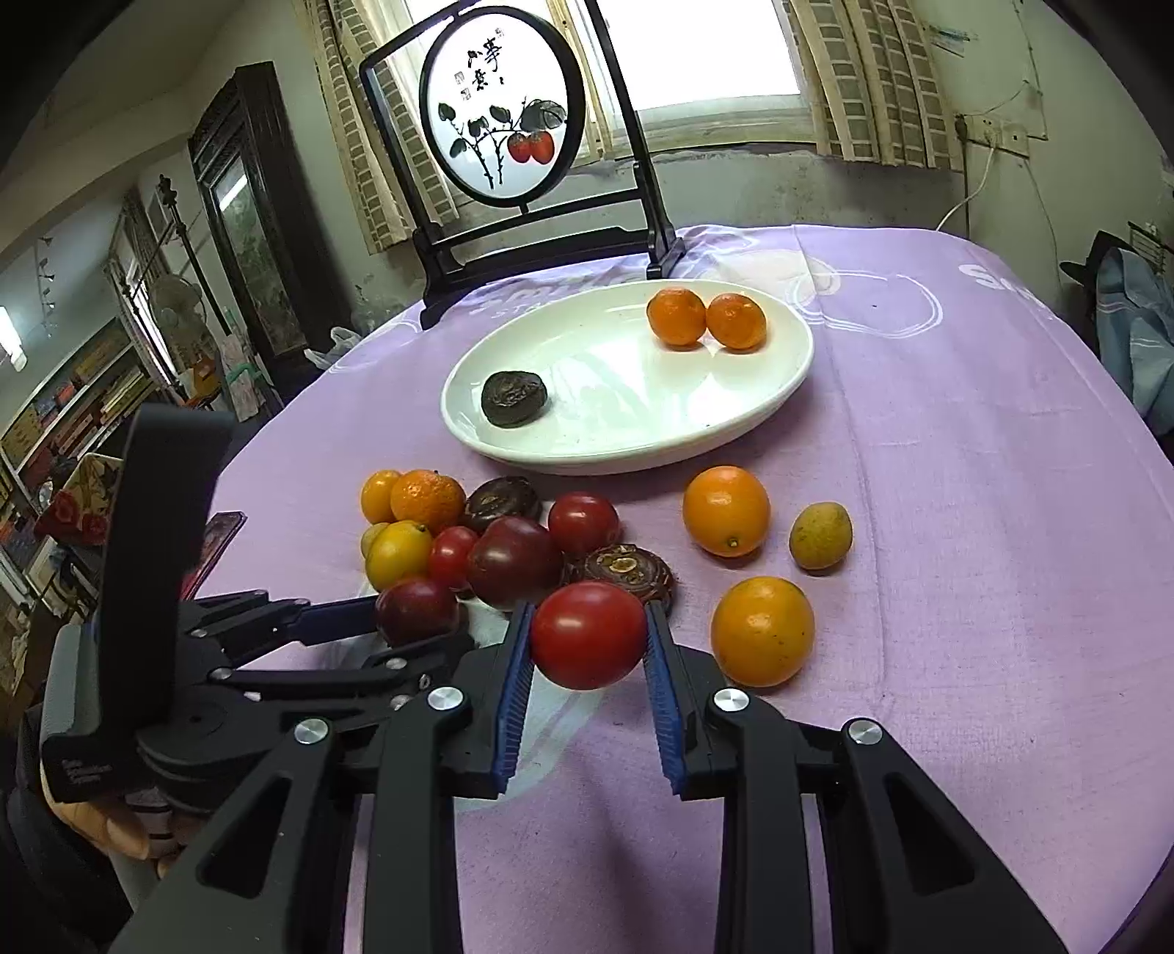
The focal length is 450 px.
Test: the dark wrinkled fruit near 511,398 width greater than 6 cm?
Nope

What's the length of the vector from the bright red tomato near 588,630 to the white plate near 629,402 in cm? A rough figure will do. Reply in plain English.
Close to 20 cm.

Let me know the depth of the white plate. I need it in cm. A rough figure will do. Reply in plain English.
Roughly 29 cm.

